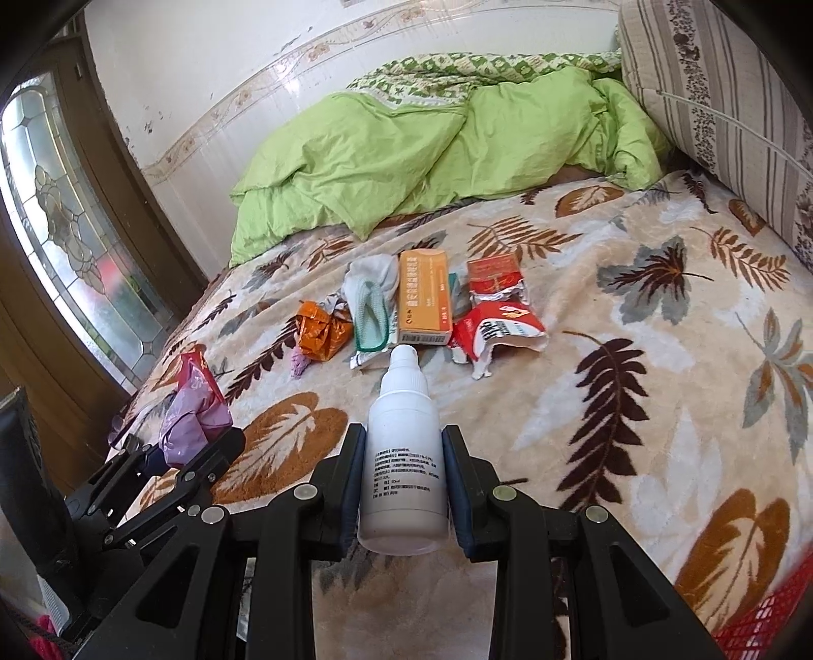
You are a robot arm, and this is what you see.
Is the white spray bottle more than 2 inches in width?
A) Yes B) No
B)

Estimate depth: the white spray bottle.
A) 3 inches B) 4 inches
B)

